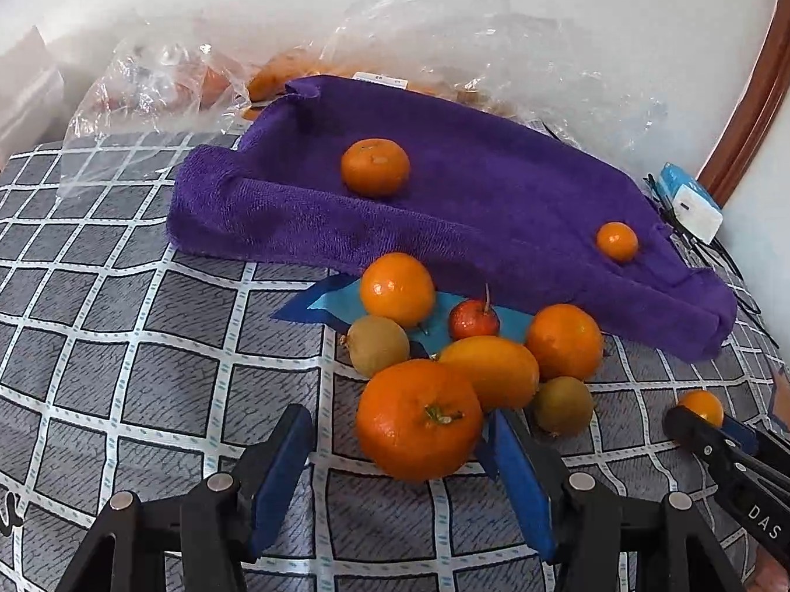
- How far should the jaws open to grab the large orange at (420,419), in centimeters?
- 4.0 centimeters
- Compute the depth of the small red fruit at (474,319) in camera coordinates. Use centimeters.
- 15.2 centimeters
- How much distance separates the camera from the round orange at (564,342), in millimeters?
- 145 millimeters
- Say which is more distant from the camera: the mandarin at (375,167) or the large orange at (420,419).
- the mandarin
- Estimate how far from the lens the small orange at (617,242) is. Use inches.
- 8.8 inches
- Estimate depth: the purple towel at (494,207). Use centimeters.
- 23.8 centimeters
